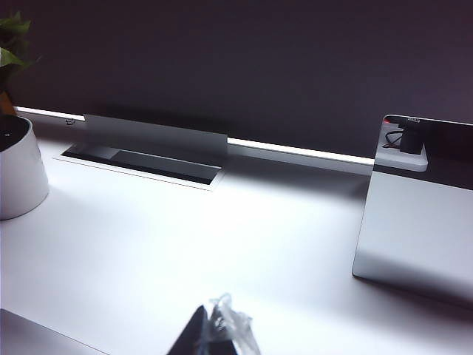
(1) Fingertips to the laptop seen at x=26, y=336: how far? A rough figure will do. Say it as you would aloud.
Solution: Four hundred forty-three millimetres
